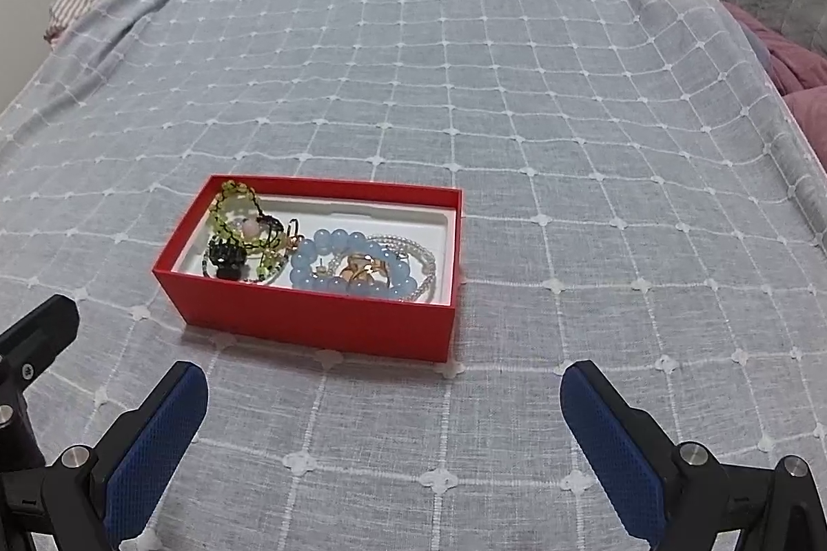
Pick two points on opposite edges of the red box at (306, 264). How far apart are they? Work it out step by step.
Real size ≈ 11.0 cm
Edge pixels: (299, 344), (315, 179)
Size in the image = √((315 - 299)² + (344 - 179)²) = 166 px
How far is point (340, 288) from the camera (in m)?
0.221
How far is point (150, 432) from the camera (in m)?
0.070
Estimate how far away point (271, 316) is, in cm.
23.6
